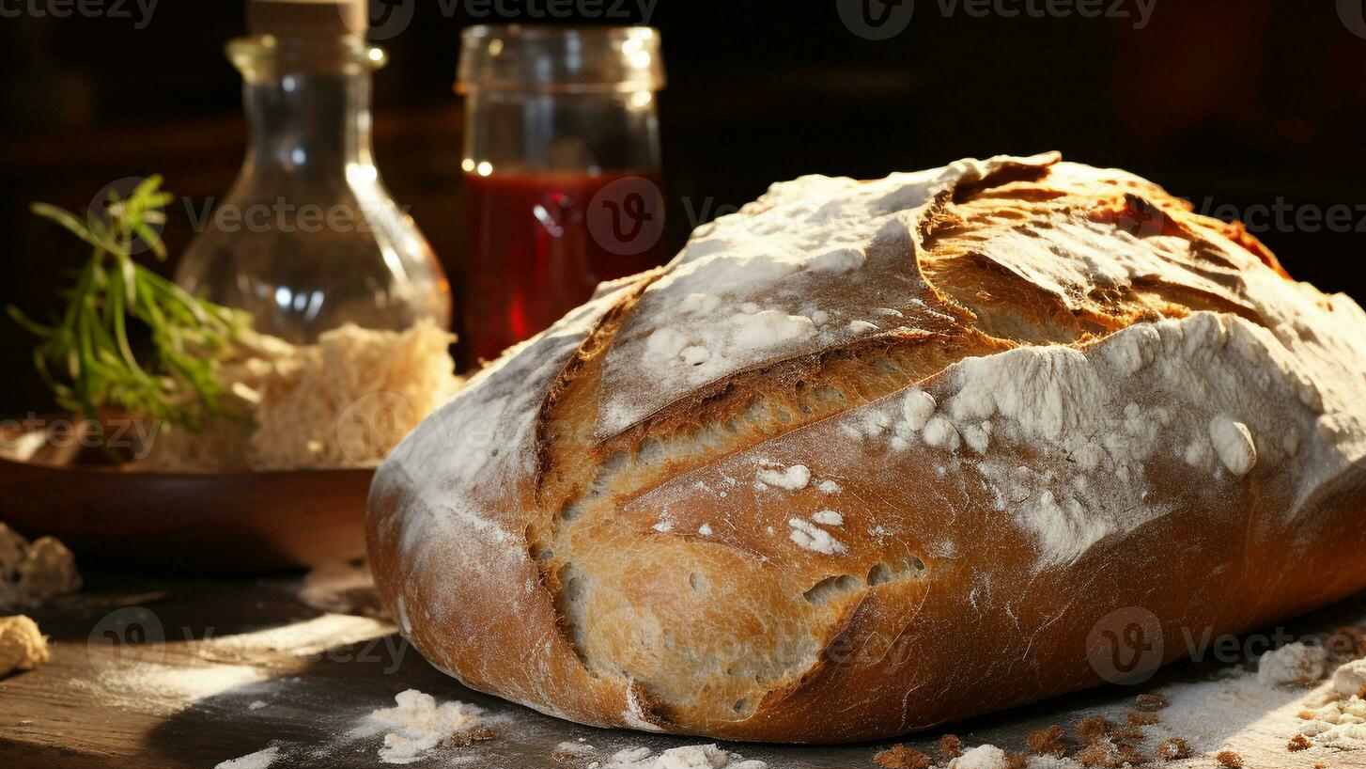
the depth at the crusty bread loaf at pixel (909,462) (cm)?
64.7 cm
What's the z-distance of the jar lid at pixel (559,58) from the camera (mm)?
818 mm
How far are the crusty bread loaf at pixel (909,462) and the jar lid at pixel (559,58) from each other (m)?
0.241 m
